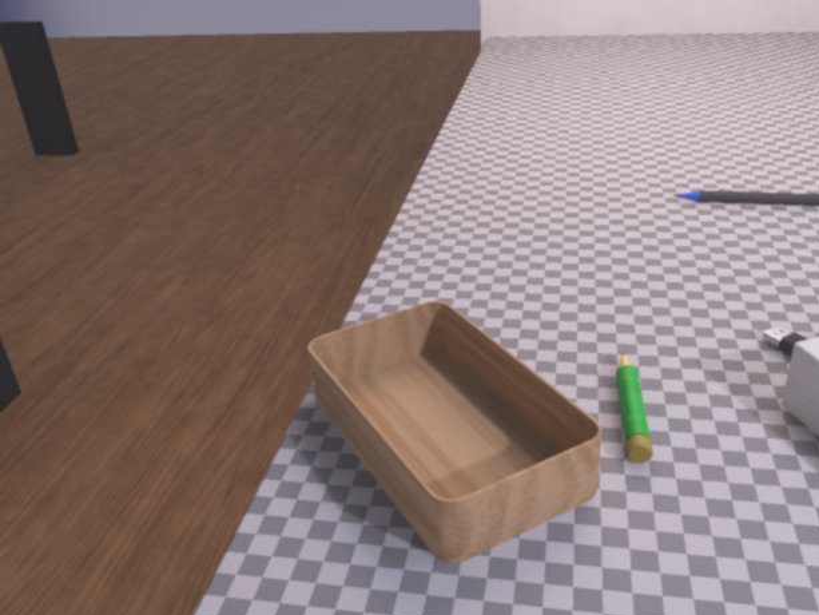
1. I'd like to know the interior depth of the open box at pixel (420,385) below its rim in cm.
About 3.3 cm.
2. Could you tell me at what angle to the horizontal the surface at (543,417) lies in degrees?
About 90 deg.
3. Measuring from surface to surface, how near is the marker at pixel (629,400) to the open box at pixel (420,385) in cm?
About 2.0 cm.
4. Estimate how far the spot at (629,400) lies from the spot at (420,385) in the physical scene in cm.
About 11.2 cm.
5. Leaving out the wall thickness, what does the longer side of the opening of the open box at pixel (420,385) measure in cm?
About 14.3 cm.
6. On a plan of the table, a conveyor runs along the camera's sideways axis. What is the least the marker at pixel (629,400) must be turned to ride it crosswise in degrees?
About 10 deg.
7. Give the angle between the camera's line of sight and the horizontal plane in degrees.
About 30 deg.
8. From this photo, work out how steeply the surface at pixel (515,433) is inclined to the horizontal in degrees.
About 0 deg.
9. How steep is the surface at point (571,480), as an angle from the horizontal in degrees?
About 90 deg.
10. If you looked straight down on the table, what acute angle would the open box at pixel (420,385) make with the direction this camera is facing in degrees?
About 27 deg.
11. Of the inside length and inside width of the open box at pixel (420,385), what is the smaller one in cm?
About 8.2 cm.
